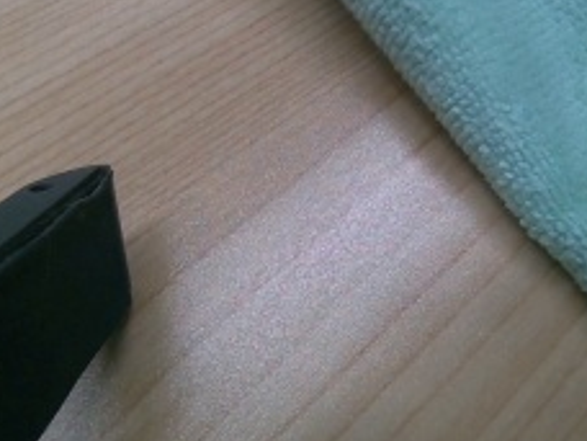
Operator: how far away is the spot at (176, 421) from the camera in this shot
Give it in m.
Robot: 0.092 metres
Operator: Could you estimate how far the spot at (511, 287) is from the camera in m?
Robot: 0.094 metres
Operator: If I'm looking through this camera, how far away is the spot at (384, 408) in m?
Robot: 0.090 metres
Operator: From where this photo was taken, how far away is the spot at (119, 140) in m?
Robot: 0.111 metres
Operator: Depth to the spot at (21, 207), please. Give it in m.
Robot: 0.074 metres
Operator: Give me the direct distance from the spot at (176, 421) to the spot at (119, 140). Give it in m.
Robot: 0.053 metres
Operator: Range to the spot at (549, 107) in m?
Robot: 0.092 metres
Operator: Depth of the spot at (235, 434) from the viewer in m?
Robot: 0.091 metres
